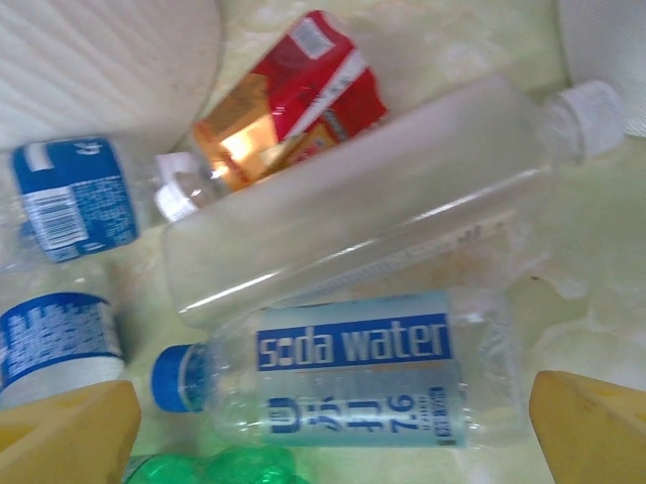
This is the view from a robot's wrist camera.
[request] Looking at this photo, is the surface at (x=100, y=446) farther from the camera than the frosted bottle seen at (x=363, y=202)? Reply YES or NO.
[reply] NO
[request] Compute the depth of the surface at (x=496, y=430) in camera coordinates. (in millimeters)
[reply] 129 mm
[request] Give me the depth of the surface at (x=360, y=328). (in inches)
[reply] 5.8 in
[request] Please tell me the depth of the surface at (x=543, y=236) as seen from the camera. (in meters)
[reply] 0.186 m
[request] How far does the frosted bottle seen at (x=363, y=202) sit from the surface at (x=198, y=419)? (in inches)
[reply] 6.2 in
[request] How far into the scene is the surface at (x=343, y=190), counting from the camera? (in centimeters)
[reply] 16.6 cm
